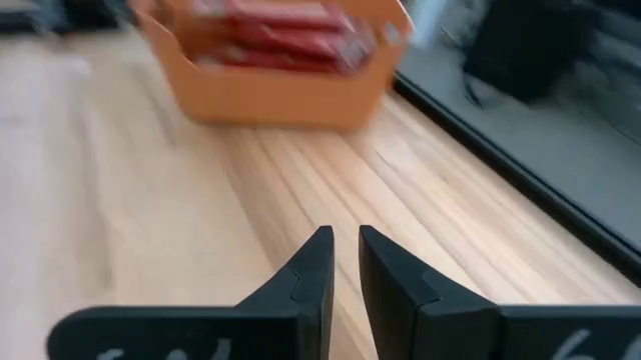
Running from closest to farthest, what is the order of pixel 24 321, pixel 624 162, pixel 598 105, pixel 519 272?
pixel 24 321 → pixel 519 272 → pixel 624 162 → pixel 598 105

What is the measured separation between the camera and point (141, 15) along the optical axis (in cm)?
28.8

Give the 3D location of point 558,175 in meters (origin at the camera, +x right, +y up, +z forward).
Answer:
(1.213, 0.032, 1.622)

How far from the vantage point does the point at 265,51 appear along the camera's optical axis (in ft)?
1.184

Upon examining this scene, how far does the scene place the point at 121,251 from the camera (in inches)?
10.19

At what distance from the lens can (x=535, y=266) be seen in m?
0.291

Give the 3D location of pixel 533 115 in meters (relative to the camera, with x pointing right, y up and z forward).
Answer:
(1.341, 0.416, 2.006)

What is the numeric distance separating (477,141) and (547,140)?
1827 mm

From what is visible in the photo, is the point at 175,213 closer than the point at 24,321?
No

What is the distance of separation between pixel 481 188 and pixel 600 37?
8.765 feet

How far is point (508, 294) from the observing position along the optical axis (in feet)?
0.879

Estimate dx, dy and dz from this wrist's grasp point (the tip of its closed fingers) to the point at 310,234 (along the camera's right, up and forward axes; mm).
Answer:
(-18, -29, 181)

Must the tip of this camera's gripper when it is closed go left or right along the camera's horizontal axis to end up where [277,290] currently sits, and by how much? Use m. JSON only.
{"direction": "left", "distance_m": 0.019}

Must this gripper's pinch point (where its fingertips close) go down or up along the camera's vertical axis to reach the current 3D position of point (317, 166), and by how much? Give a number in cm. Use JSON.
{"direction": "up", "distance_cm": 3.5}

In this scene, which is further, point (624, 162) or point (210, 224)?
point (624, 162)

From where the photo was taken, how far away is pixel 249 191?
318 mm

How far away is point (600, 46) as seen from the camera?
2.172m

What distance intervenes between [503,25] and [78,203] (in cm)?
237.9

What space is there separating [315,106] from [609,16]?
257.2cm

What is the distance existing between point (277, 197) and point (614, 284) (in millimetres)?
316

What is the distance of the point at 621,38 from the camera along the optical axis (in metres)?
1.971

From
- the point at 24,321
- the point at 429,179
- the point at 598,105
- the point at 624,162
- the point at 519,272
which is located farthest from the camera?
the point at 598,105

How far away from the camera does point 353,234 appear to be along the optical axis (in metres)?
0.295

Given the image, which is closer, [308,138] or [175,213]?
[175,213]

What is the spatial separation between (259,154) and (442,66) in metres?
2.386

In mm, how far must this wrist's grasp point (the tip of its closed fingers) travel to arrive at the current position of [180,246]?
206

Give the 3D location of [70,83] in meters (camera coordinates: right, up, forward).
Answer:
(-0.324, 0.128, 0.415)
